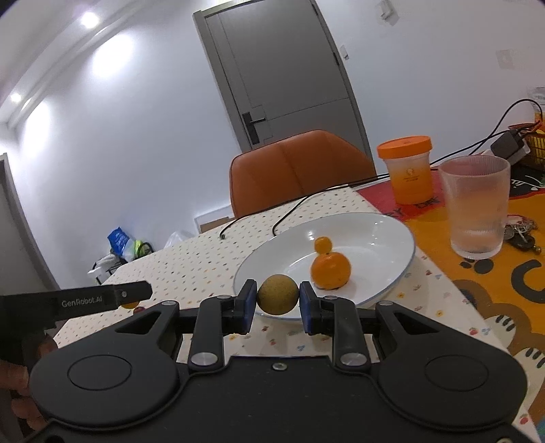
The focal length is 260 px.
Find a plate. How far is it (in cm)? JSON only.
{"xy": [385, 232], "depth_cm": 29.0}
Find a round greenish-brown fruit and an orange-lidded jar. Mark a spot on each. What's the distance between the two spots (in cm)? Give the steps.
Round greenish-brown fruit: at (277, 299), depth ≈ 12.5 cm
Orange-lidded jar: at (408, 170), depth ≈ 37.5 cm
Offset across the image ≈ 24.9 cm
Depth offset = 37.5 - 12.5 = 25.0 cm
Total distance = √(offset across the image² + depth offset²) = √(24.9² + 25.0²) = 35.3 cm
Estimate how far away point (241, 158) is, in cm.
75.2
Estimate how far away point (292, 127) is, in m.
1.656
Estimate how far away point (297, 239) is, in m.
0.358
